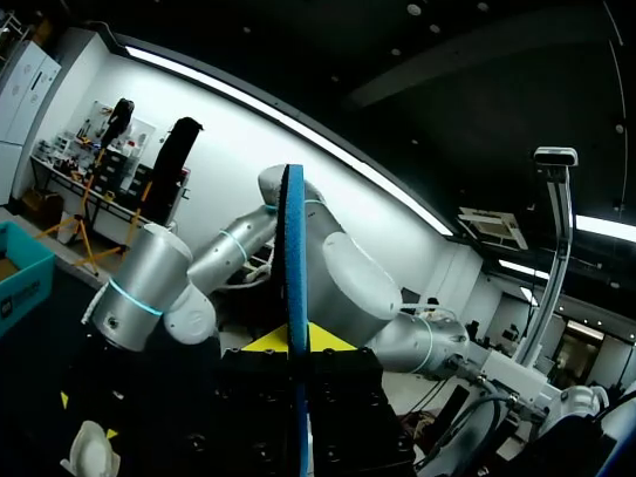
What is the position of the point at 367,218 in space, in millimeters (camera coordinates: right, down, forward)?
(769, -306, 3807)

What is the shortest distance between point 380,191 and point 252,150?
2.080 metres

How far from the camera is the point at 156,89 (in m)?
2.318

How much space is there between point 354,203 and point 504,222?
223.9 centimetres

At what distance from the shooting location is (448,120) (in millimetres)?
2425

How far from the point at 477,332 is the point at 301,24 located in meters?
7.033

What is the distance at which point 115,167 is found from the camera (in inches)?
76.79

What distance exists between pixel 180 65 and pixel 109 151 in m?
1.276

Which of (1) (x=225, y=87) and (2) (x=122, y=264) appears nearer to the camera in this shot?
(2) (x=122, y=264)

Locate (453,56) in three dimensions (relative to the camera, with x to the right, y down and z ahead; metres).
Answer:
(1.002, -1.269, 1.207)

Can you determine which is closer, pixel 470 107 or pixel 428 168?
pixel 470 107

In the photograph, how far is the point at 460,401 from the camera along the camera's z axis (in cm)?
68.2

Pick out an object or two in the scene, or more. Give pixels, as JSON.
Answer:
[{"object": "insole", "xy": [295, 281]}]

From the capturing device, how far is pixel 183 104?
252.9 centimetres

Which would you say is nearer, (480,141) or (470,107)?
(470,107)

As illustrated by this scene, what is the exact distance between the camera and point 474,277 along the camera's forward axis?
4.318 meters

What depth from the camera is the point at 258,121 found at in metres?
2.985

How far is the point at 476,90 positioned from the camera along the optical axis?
5.646 ft
